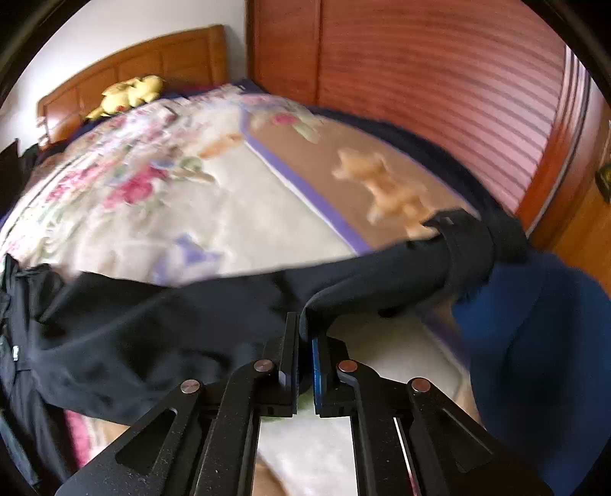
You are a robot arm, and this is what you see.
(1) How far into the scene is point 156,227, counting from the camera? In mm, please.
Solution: It's about 204 mm away.
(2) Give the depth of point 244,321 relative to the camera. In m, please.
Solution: I'd say 0.14 m.
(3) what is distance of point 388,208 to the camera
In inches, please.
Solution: It's 8 in away.
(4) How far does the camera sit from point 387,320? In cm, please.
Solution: Point 387,320 sits about 15 cm away.
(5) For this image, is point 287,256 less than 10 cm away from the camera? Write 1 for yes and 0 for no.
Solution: 0
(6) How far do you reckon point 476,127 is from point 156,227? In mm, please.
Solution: They're about 494 mm apart.
